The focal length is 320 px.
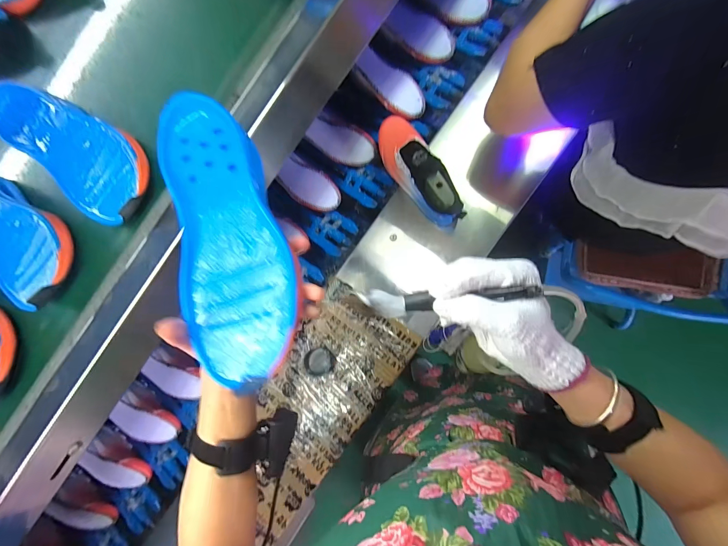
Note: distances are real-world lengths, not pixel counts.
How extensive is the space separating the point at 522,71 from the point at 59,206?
661 mm

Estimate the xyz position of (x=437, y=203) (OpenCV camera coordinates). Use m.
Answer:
(0.137, -0.131, 0.594)

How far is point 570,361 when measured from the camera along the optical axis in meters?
0.275

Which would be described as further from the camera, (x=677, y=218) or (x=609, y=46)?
(x=677, y=218)

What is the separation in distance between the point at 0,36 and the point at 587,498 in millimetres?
947

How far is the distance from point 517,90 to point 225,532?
2.223ft

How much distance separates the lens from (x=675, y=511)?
0.299m

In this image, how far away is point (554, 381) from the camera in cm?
28.4

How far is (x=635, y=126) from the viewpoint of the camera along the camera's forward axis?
0.532 meters

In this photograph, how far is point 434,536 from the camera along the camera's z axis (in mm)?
197

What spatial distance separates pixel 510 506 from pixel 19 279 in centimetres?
55.5

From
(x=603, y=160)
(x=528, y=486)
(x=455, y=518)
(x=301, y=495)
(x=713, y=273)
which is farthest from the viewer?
(x=713, y=273)

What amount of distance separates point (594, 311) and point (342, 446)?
1.188m

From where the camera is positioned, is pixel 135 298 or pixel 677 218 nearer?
pixel 135 298

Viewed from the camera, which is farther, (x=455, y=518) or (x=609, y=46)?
(x=609, y=46)

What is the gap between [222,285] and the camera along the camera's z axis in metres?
0.278

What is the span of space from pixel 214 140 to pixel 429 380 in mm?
697

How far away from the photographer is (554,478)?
301 mm

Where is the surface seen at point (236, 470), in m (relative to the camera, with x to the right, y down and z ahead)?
(-0.133, 0.207, 0.332)

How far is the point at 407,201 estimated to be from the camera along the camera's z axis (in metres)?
0.676

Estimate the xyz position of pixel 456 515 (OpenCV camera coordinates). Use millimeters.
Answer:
(61, 159, 208)

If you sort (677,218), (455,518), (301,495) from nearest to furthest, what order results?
1. (455,518)
2. (677,218)
3. (301,495)

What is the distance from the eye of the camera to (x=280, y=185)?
72.0cm
